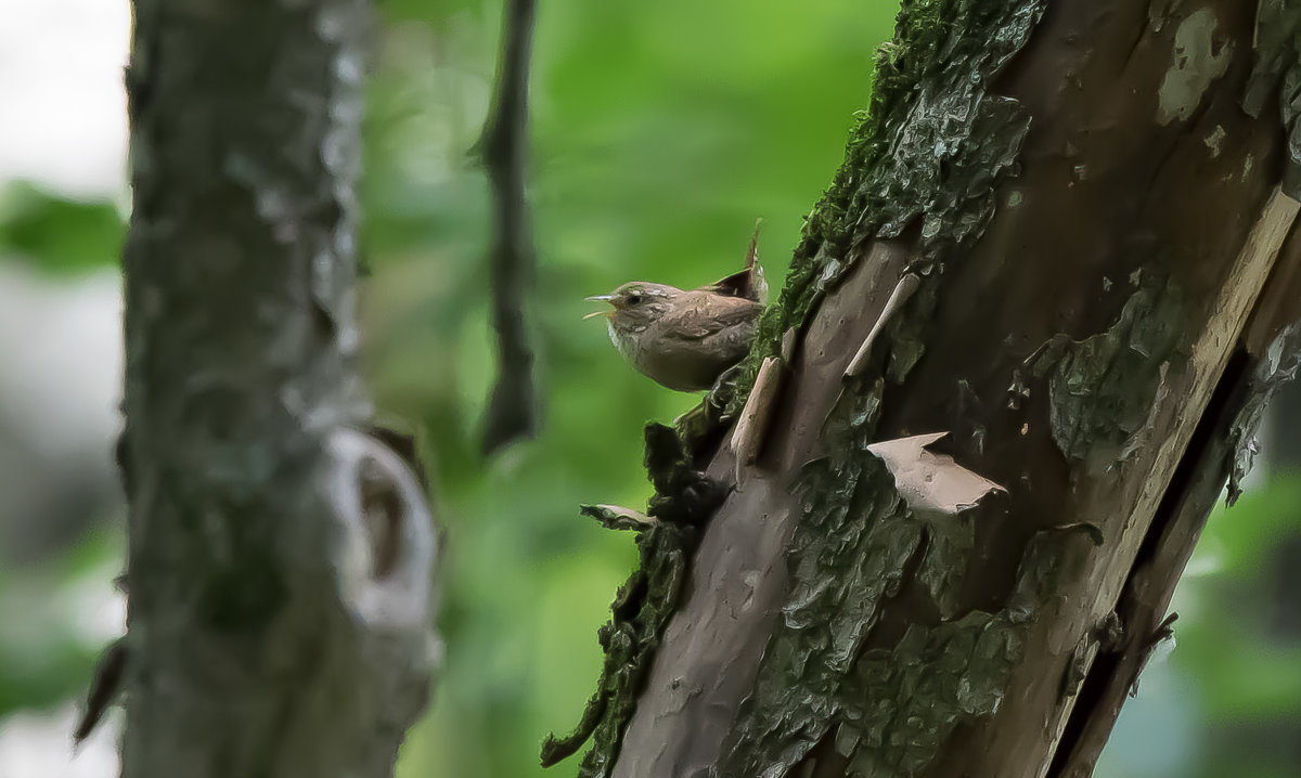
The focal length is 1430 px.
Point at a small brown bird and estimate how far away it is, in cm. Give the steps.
Location: (685, 325)
Opposite edges: (612, 341), (762, 309)
Span in pixels = √((762 - 612)² + (341 - 309)²) = 153 px
Actual span ≈ 7.5 cm
Depth = focal length · actual span / span in pixels = 1430 · 7.5 / 153 = 70.1 cm
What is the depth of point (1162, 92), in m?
0.52
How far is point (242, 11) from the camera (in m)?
0.76
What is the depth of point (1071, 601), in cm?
53.7
